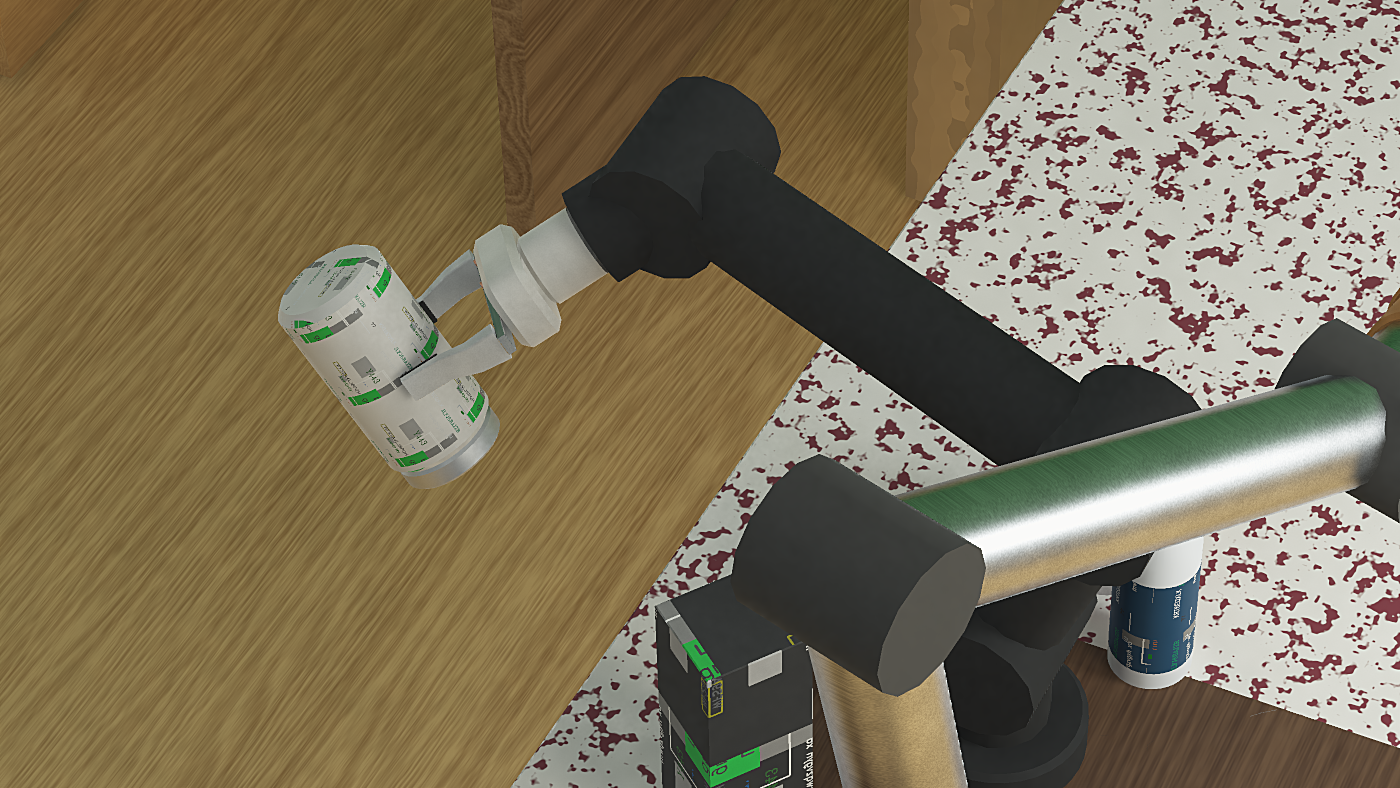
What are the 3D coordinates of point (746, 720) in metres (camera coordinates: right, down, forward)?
(0.027, 0.192, 2.615)

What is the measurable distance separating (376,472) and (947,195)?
0.889 m

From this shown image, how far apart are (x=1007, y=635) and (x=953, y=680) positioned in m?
0.053

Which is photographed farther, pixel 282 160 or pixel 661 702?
pixel 282 160

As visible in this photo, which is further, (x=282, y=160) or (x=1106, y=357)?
(x=282, y=160)

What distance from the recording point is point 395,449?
9.183 feet

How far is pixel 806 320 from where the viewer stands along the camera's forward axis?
267.8 centimetres

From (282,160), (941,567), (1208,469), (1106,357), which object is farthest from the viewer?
(282,160)

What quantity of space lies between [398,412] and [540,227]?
146mm

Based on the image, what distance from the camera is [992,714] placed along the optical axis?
268.4cm

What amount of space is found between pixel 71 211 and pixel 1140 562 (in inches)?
70.02

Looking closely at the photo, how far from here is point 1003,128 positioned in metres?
3.156

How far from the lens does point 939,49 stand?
3.906 meters

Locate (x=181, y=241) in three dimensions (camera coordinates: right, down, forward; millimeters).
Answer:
(-471, -139, 4044)

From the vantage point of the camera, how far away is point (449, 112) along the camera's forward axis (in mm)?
4151

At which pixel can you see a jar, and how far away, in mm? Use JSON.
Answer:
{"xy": [371, 357], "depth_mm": 2759}

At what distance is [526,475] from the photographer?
3843 mm

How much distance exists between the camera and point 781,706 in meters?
2.623
